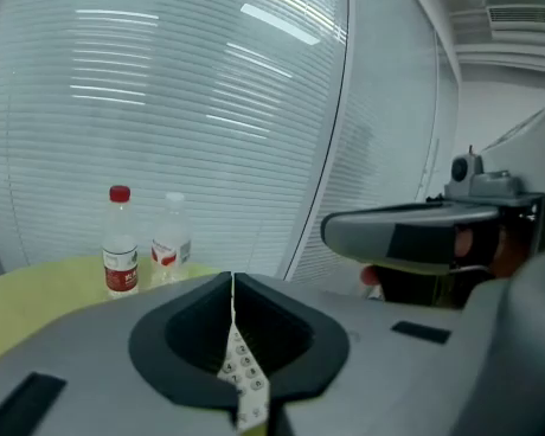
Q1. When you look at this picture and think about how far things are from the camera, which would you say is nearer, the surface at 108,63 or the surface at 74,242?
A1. The surface at 108,63

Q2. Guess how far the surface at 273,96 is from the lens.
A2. 42.0 cm

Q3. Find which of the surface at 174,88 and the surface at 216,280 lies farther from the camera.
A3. The surface at 174,88

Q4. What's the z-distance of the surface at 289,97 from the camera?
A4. 44.4 cm

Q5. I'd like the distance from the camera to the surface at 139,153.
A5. 31.8 cm

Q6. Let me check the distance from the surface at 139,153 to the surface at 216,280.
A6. 39.1 cm

